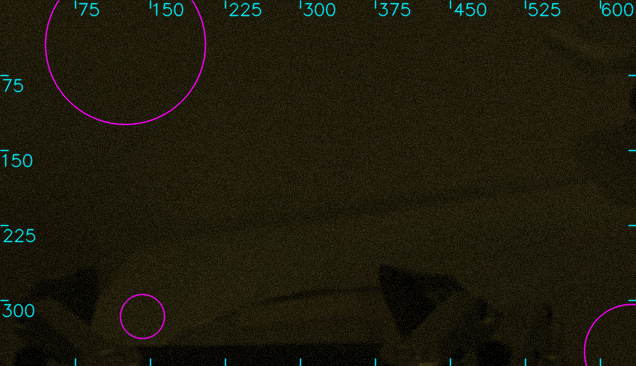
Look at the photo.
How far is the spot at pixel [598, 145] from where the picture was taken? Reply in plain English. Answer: Its depth is about 14.4 inches.
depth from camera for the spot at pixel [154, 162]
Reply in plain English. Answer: It's roughly 27.7 inches from the lens.
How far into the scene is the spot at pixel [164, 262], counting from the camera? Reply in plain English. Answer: 25.8 inches from the camera.
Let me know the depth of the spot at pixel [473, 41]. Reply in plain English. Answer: It's 25.4 inches away.
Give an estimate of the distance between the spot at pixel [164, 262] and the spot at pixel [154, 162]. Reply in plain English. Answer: The distance is about 4.3 inches.
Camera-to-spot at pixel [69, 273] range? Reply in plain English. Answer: That's 29.4 inches.
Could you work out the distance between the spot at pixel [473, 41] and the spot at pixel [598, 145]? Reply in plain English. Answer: I'd say 11.8 inches.
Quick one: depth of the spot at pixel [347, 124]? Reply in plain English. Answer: Its depth is about 26.7 inches.
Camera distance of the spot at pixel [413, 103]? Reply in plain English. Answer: It's roughly 26.3 inches from the lens.
